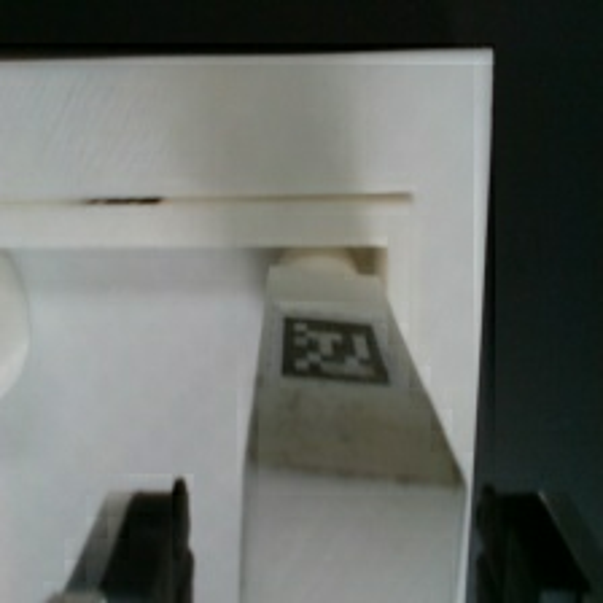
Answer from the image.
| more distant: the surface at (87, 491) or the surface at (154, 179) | the surface at (87, 491) |
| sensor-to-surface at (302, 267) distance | 120 mm |
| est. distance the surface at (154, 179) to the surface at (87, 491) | 82 mm |
